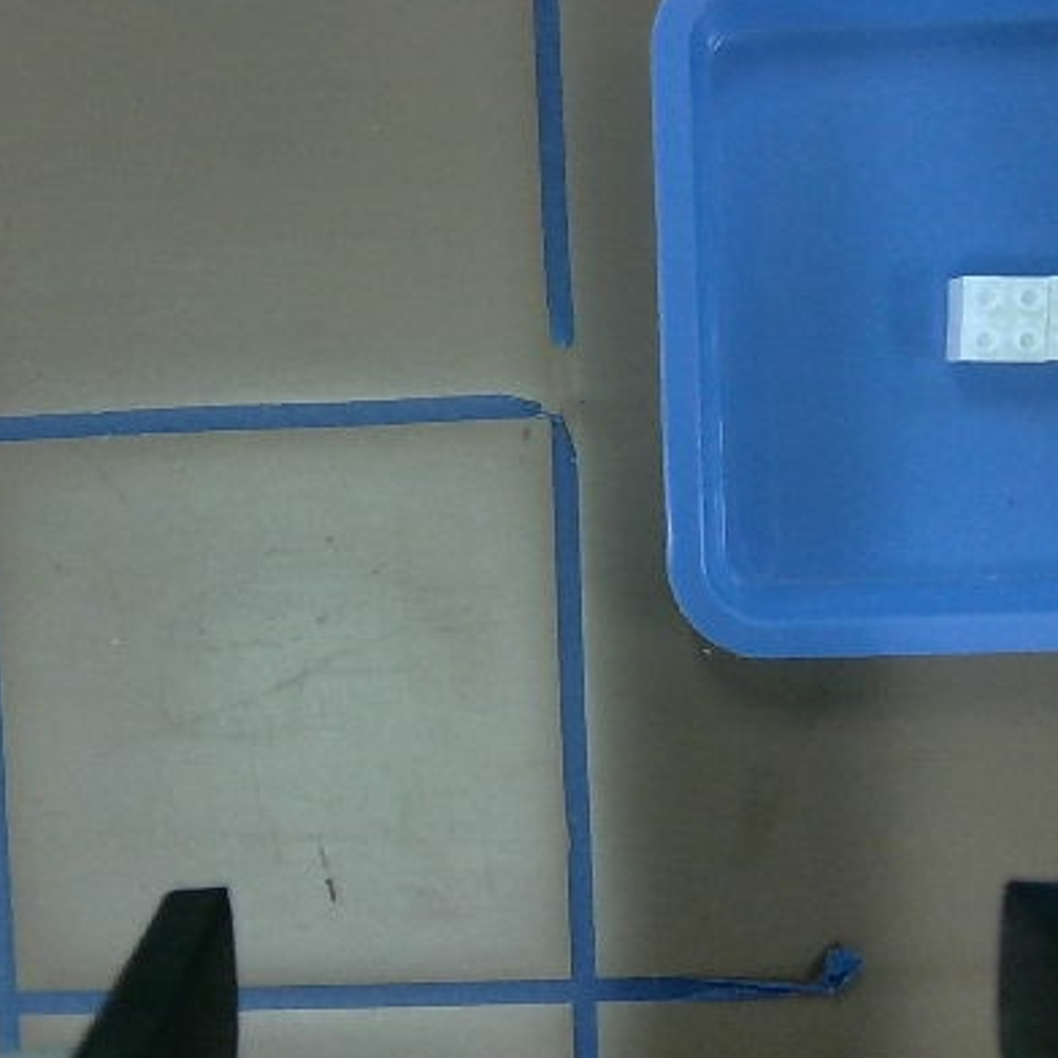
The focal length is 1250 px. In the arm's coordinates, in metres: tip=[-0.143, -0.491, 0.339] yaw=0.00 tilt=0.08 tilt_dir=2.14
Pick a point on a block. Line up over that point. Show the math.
Block: pixel (997, 315)
Spot straight below the gripper: (594, 555)
Error right in the image ≈ 0.152 m
Error up in the image ≈ 0.094 m
Image right, in the arm's axes = (cos(yaw), sin(yaw)) = (cos(0.00), sin(0.00)) = (1.000, 0.000)
Image up, in the arm's axes = (-sin(yaw), cos(yaw)) = (0.000, 1.000)
Move = error right · image right + error up · image up = 0.152 · (1.000, 0.000) + 0.094 · (0.000, 1.000) = (0.152, 0.094) m
New position = tip + move = (-0.143, -0.491) + (0.152, 0.094) = (0.009, -0.397) m
Length of the move = √(0.152² + 0.094²) = 0.179 m
Lined up before moving (within 0.02 m)? 0.179 ≥ 0.02, so no
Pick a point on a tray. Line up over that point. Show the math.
Tray: pixel (888, 117)
Spot straight below the gripper: (594, 555)
Error right in the image ≈ 0.116 m
Error up in the image ≈ 0.173 m
Image right, in the arm's axes = (cos(yaw), sin(yaw)) = (cos(0.00), sin(0.00)) = (1.000, 0.000)
Image up, in the arm's axes = (-sin(yaw), cos(yaw)) = (0.000, 1.000)
Move = error right · image right + error up · image up = 0.116 · (1.000, 0.000) + 0.173 · (0.000, 1.000) = (0.116, 0.173) m
New position = tip + move = (-0.143, -0.491) + (0.116, 0.173) = (-0.027, -0.318) m
Length of the move = √(0.116² + 0.173²) = 0.208 m
Lined up before moving (within 0.02 m)? 0.208 ≥ 0.02, so no
